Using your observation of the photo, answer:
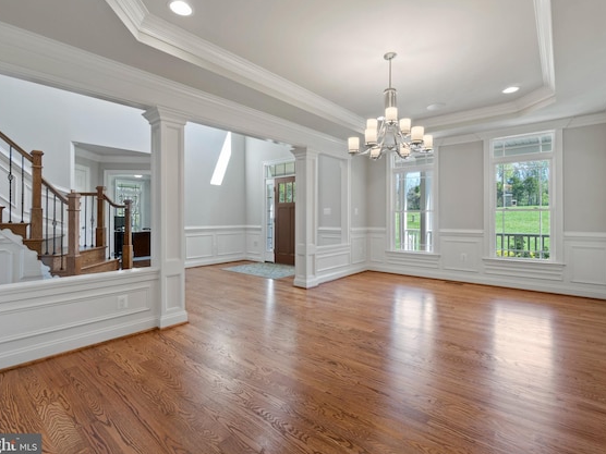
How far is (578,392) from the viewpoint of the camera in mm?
1989

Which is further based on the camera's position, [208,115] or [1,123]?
[1,123]

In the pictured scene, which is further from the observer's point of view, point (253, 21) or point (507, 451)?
point (253, 21)

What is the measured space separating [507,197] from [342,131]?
2.91 metres

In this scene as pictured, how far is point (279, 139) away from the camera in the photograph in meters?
4.50

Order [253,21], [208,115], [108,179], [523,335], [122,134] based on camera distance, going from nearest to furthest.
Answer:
[253,21]
[523,335]
[208,115]
[122,134]
[108,179]

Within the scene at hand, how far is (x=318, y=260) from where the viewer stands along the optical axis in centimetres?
535

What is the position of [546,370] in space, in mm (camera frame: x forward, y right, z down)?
(2289, 1849, 1091)

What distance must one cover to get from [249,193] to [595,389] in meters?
7.67

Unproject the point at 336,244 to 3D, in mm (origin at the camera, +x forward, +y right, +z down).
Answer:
(6136, 668, 347)

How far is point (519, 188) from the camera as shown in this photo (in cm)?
486

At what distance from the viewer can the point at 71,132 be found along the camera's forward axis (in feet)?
19.0

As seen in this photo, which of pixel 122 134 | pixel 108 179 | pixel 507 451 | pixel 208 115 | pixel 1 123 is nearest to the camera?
pixel 507 451

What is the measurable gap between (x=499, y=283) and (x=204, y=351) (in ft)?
15.4

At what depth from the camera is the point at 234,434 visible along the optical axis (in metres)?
1.68

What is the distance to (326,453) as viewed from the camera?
1529 millimetres

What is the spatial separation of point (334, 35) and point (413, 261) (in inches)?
174

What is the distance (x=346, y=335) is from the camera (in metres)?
3.04

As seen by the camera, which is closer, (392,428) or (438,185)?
(392,428)

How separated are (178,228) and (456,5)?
3.16 metres

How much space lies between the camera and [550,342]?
2802 millimetres

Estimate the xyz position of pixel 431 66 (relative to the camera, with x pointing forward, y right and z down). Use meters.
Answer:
(3.19, 1.34, -1.67)

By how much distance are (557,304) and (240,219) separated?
686cm
